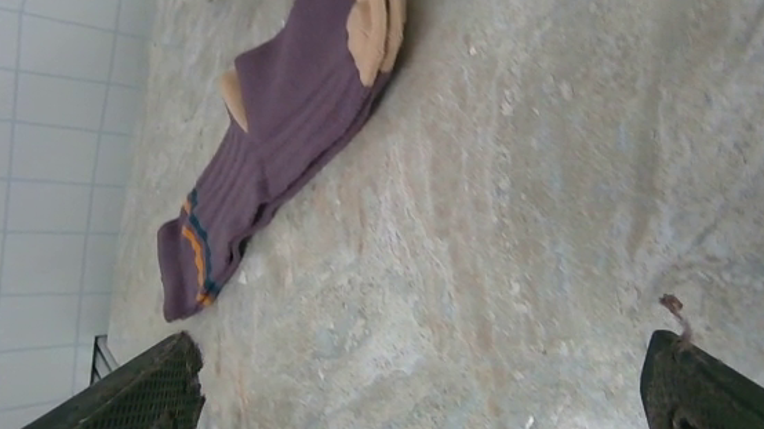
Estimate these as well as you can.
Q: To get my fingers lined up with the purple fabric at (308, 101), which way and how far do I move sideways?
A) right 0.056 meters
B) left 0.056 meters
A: B) left 0.056 meters
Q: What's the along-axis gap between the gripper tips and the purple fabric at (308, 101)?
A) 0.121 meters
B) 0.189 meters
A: B) 0.189 meters
